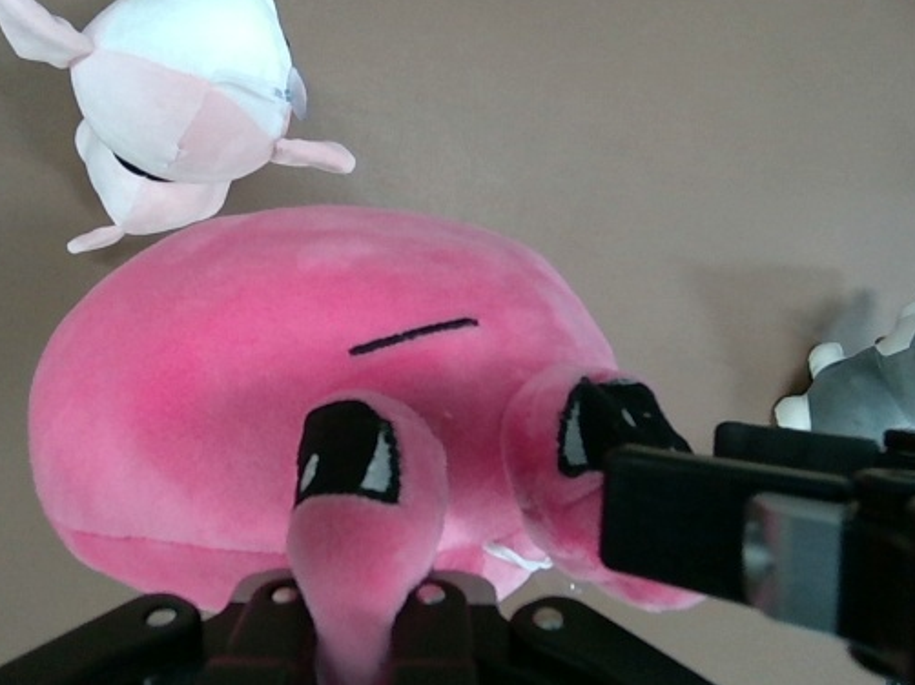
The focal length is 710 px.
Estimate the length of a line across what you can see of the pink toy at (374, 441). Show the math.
True size ≈ 14.5 cm
Endpoints: (80, 559), (610, 347)
Apparent size = √((610 - 80)² + (559 - 347)²) = 571 px
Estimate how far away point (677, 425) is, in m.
0.69
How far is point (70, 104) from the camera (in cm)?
43.8
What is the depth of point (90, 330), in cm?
17.9
